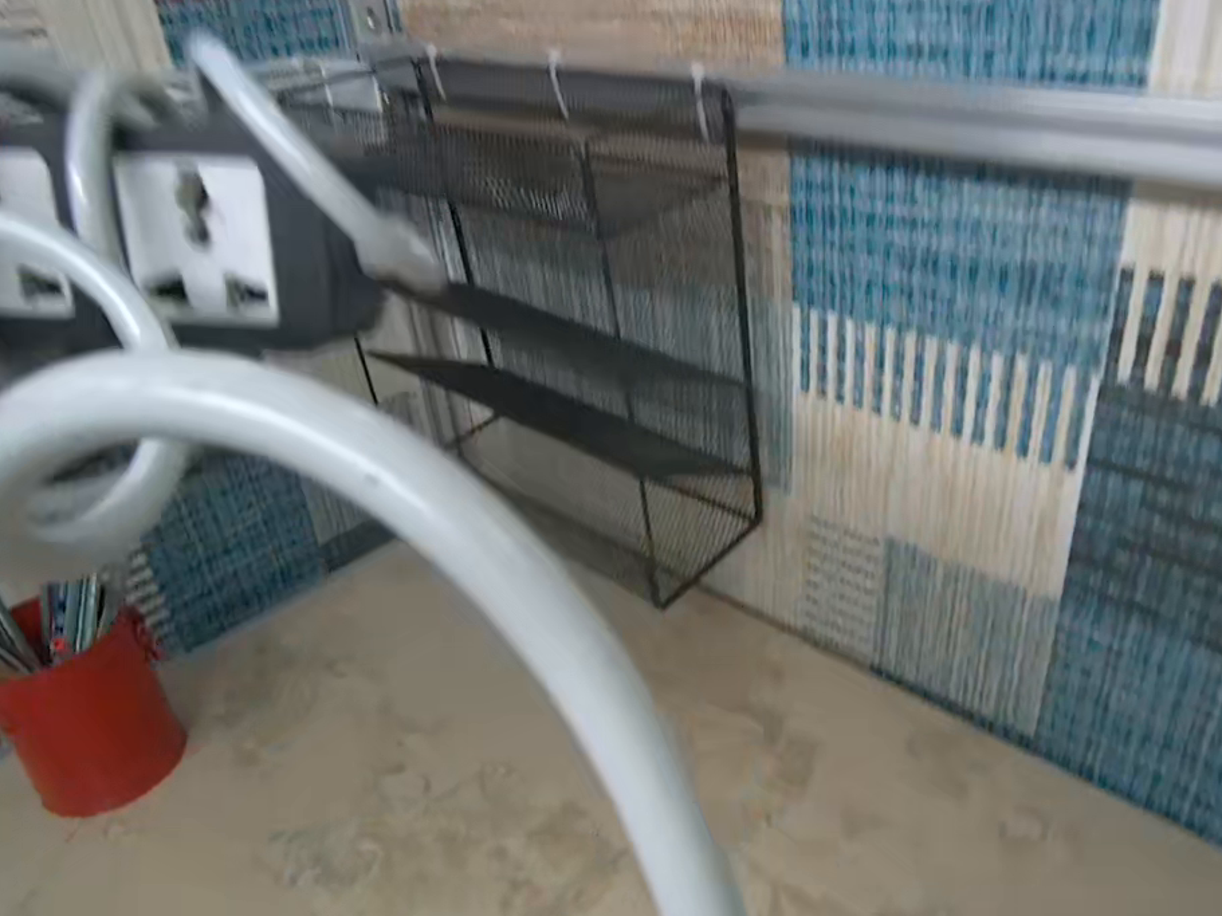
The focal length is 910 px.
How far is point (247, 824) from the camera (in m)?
0.606
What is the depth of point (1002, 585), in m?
0.612
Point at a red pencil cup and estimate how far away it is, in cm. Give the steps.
Pixel: (91, 728)
Endpoints: (57, 662), (121, 807)
Apparent span = sqrt((121 - 57)^2 + (807 - 662)^2) = 158 px
True span ≈ 10.9 cm
Distance = focal length * true span / apparent span = 910 * 10.9 / 158 = 62.8 cm
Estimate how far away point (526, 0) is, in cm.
65.9
